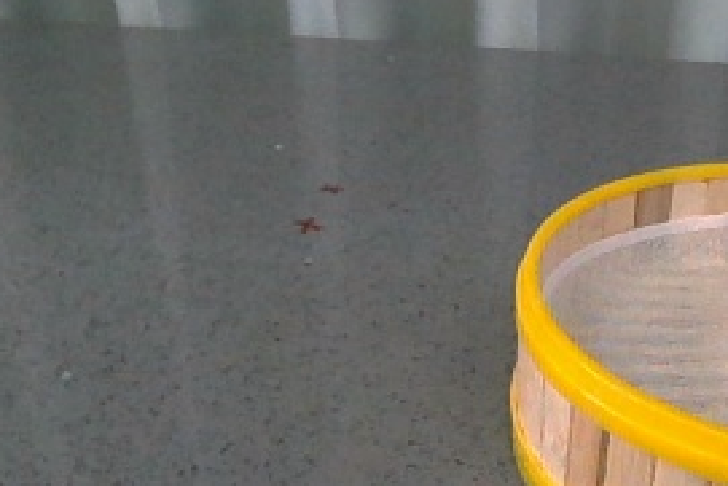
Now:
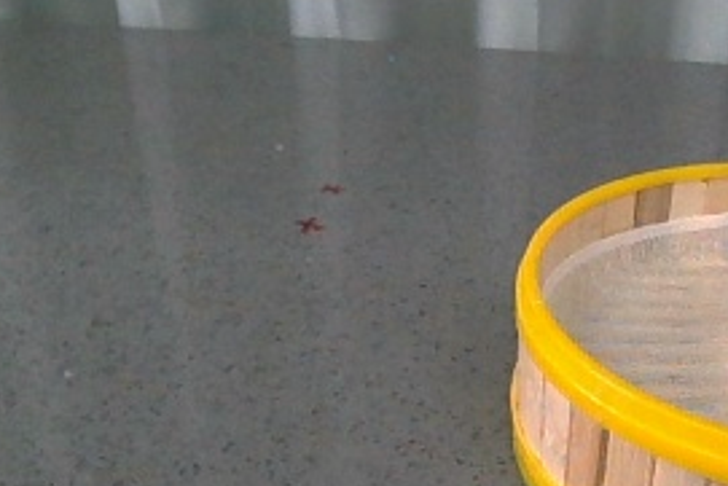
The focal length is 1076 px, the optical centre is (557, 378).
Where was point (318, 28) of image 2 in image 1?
[317, 27]
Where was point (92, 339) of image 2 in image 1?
[90, 340]
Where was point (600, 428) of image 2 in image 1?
[600, 429]
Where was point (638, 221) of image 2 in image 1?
[638, 221]
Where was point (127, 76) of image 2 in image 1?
[126, 75]
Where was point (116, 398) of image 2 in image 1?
[115, 399]
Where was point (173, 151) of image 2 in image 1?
[171, 151]
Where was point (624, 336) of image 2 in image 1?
[624, 337]
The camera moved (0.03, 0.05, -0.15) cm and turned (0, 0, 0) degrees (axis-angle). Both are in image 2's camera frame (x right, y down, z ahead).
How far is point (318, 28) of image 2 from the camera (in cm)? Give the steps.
Match in image 1: (317, 27)
Lens distortion: small
Corrected for the turn = (317, 27) rotated by (0, 0, 0) degrees = (317, 27)
Disparity in x = 317 − 318 = -1 px, too small to triangulate
Depth by eye ≈ 82.5 cm
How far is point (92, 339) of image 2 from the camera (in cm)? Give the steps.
Match in image 1: (90, 340)
Lens distortion: small
Corrected for the turn = (90, 340) rotated by (0, 0, 0) degrees = (90, 340)
Disparity in x = 90 − 92 = -2 px, too small to triangulate
Depth by eye ≈ 44.3 cm
